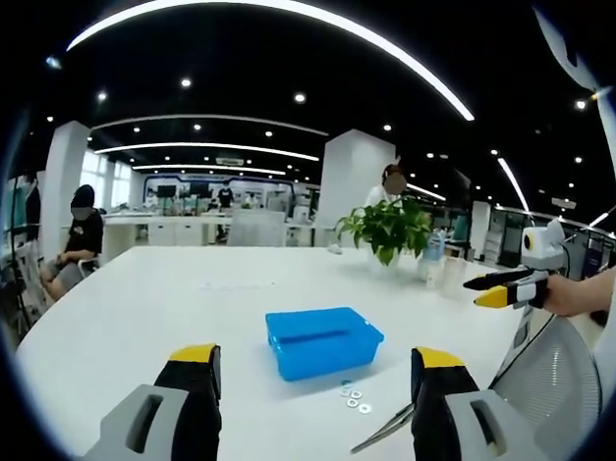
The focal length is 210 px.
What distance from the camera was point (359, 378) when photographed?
0.248 meters

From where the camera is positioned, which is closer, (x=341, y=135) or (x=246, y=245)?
(x=246, y=245)

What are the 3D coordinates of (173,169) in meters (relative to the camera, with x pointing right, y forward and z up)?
(-3.634, 4.589, 1.731)

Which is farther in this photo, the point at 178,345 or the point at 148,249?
the point at 148,249

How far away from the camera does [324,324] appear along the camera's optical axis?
35.9 cm

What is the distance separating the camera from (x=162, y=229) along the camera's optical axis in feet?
7.153

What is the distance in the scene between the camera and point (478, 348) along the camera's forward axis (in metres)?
0.279

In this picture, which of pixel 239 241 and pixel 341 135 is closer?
pixel 239 241

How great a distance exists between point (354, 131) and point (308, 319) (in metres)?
3.456

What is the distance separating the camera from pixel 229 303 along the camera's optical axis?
459 millimetres

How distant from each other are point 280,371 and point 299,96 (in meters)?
3.294

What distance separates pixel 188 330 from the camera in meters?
0.315

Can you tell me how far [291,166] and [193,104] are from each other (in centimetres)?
288.6

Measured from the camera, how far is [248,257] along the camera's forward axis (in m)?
0.914

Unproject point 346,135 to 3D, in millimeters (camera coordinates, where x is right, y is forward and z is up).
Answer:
(661, 3383, 1701)

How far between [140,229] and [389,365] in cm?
460.9

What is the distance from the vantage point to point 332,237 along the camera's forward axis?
3371mm

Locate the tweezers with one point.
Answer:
(383,430)
